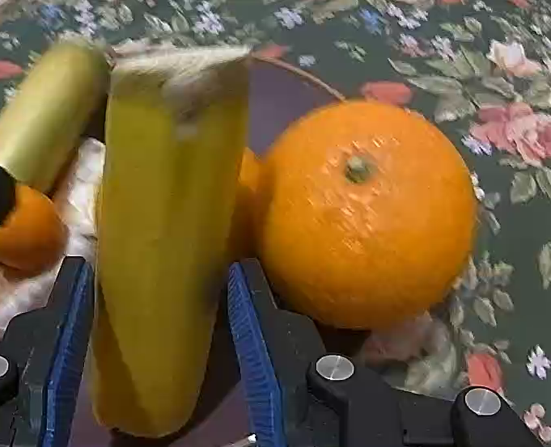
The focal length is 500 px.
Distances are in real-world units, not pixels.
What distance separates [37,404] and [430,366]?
135 millimetres

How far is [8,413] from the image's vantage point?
6.7 centimetres

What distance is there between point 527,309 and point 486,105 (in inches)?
4.63

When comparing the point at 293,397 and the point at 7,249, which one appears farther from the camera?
the point at 7,249

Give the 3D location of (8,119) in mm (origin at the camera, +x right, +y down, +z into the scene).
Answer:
(-113, -43, 189)

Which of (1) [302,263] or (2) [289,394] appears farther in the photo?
(1) [302,263]

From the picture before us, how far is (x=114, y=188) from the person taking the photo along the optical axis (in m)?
0.11

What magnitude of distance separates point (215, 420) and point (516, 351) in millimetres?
112

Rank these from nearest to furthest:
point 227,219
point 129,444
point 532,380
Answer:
point 227,219 < point 129,444 < point 532,380

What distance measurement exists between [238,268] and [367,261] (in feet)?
0.10

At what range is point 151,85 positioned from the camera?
0.312ft

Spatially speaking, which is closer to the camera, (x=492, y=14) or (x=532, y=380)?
(x=532, y=380)

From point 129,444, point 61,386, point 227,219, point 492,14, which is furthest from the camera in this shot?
point 492,14

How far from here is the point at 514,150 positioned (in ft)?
0.72

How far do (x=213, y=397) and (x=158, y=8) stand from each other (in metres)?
0.30

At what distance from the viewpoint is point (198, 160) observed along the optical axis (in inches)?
4.01

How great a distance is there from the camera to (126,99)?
9.8 cm

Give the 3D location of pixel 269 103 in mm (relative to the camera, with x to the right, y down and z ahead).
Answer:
(-2, -53, 219)

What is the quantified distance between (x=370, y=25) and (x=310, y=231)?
0.23m

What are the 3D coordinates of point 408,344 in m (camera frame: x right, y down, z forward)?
(0.048, 0.043, 0.170)

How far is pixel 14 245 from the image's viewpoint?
0.15m

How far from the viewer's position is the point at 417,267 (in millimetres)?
123

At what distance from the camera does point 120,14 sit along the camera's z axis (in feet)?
1.12
